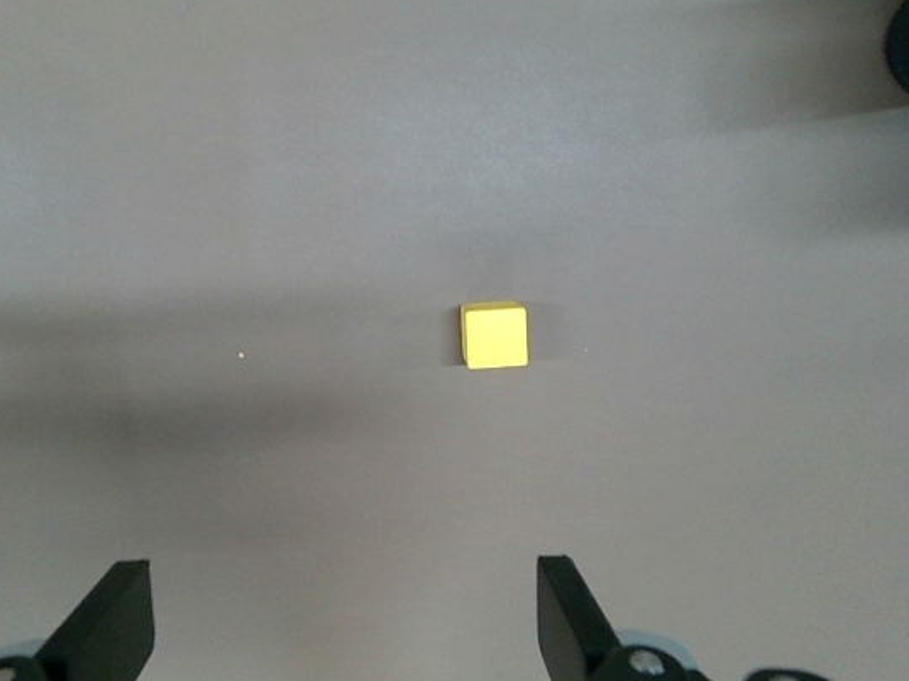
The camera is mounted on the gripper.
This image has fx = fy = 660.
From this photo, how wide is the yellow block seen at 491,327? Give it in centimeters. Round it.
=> 5
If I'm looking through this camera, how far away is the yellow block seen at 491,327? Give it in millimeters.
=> 543
